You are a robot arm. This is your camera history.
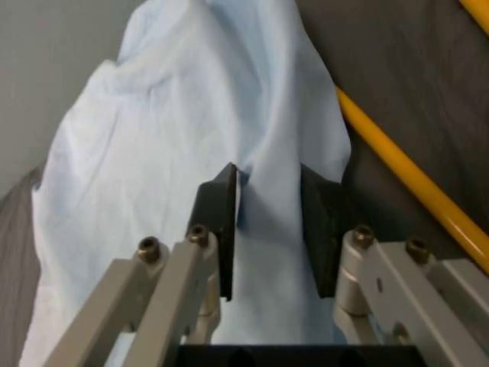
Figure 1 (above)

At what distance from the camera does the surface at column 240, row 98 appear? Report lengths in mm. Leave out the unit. 181
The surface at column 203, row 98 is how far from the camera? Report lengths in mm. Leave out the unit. 197
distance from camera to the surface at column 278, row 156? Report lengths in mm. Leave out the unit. 147
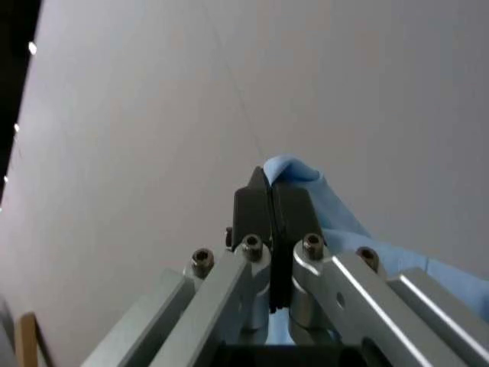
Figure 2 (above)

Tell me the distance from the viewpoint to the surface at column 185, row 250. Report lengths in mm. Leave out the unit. 825
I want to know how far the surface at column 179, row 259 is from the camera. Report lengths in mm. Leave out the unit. 854
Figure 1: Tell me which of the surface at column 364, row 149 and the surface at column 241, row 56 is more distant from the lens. surface at column 241, row 56
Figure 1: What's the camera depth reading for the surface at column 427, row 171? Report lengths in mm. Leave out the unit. 142
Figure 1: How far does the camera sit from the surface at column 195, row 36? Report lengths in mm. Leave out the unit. 202
